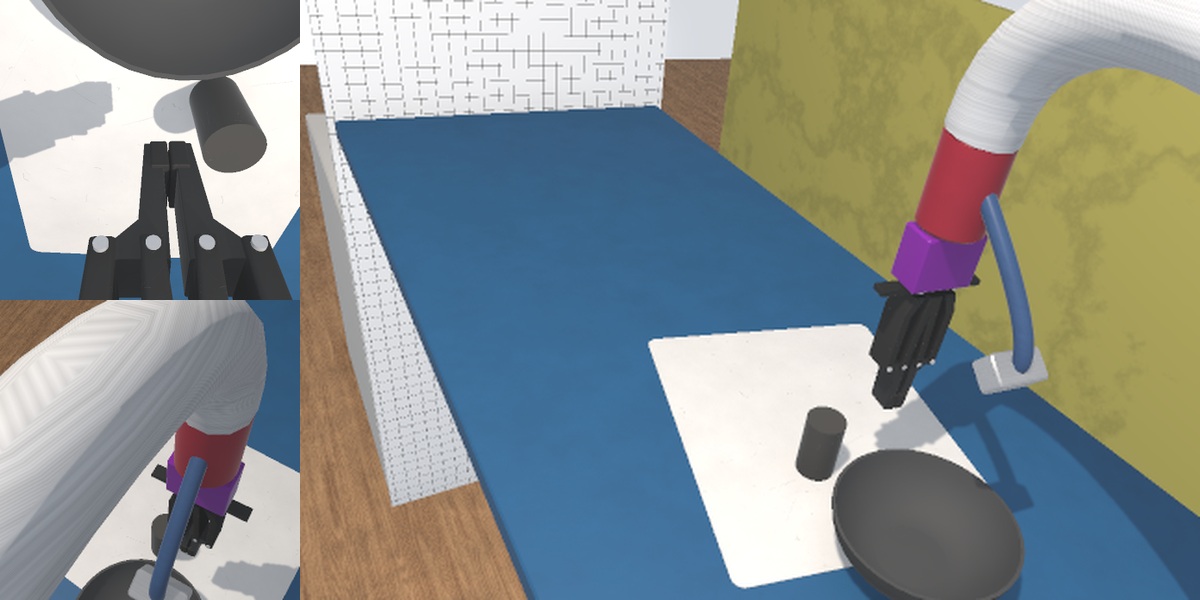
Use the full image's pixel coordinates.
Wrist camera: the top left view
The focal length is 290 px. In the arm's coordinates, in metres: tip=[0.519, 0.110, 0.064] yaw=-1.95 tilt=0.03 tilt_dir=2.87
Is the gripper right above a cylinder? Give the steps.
Cylinder: pixel (226, 126)
Going straight down, the gripper lands at: (157, 72)
Gap right in the picture ≈ 0.036 m
Gap up in the picture ≈ -0.004 m
Picture right, in the arm's axes = (cos(yaw), sin(yaw)) = (cos(-1.95), sin(-1.95)) = (-0.370, -0.929)
Picture up, in the arm's axes = (-sin(yaw), cos(yaw)) = (0.929, -0.370)
Move = gap right × picture right + gap up × picture up = 0.036 × (-0.370, -0.929) + (-0.004) × (0.929, -0.370) = (-0.017, -0.032) m
Goal = tip + move = (0.519, 0.110) + (-0.017, -0.032) = (0.502, 0.078) m
Distance to move = √((-0.017)² + (-0.032)²) = 0.036 m
Lined up (within 0.02 m)? 0.036 ≥ 0.02, so no
